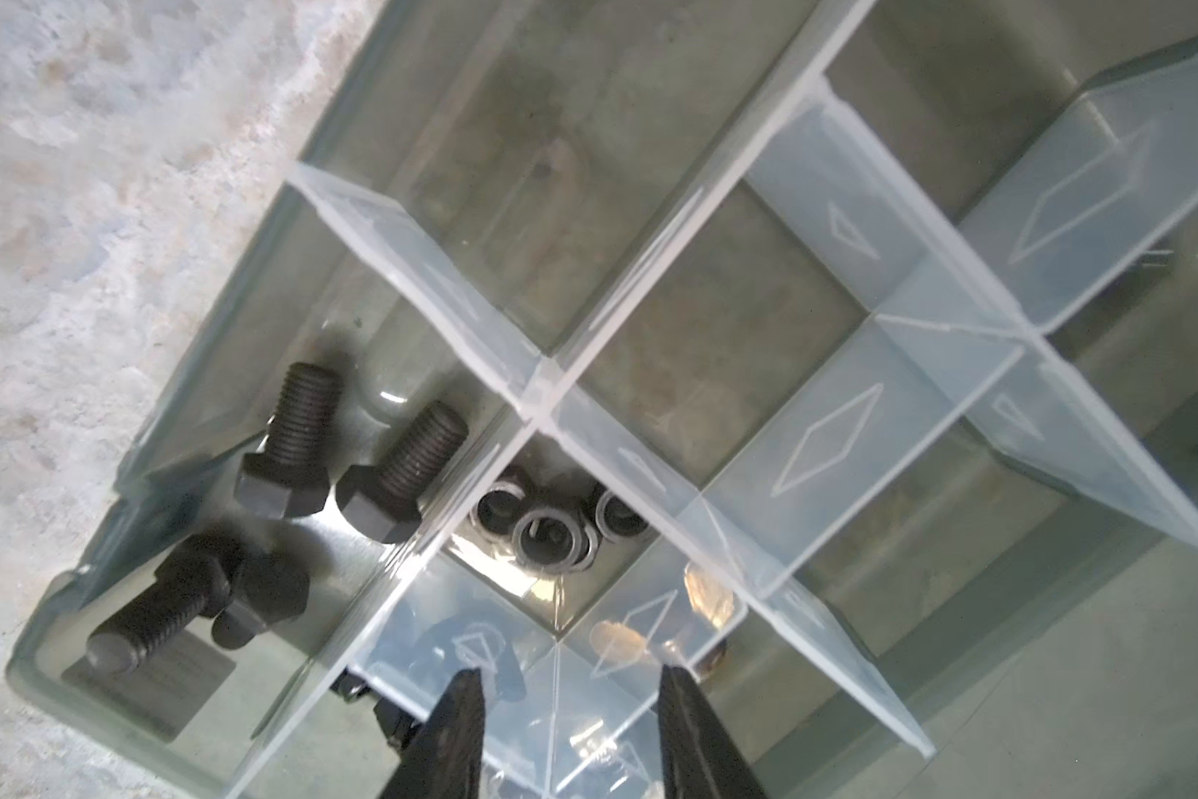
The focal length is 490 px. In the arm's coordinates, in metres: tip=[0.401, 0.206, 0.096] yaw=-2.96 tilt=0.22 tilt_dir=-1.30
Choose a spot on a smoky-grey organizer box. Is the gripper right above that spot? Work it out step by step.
Smoky-grey organizer box: at (42, 674)
Going straight down, the gripper lands at: (569, 540)
Gap right in the picture ≈ -0.149 m
Gap up in the picture ≈ -0.027 m
Picture right, in the arm's axes = (cos(yaw), sin(yaw)) = (cos(-2.96), sin(-2.96)) = (-0.984, -0.181)
Picture up, in the arm's axes = (-sin(yaw), cos(yaw)) = (0.181, -0.984)
Move = gap right × picture right + gap up × picture up = -0.149 × (-0.984, -0.181) + (-0.027) × (0.181, -0.984) = (0.142, 0.054) m
Target = tip + move = (0.401, 0.206) + (0.142, 0.054) = (0.543, 0.260) m
Distance to move = √(0.142² + 0.054²) = 0.152 m
Lined up (within 0.02 m)? 0.152 ≥ 0.02, so no
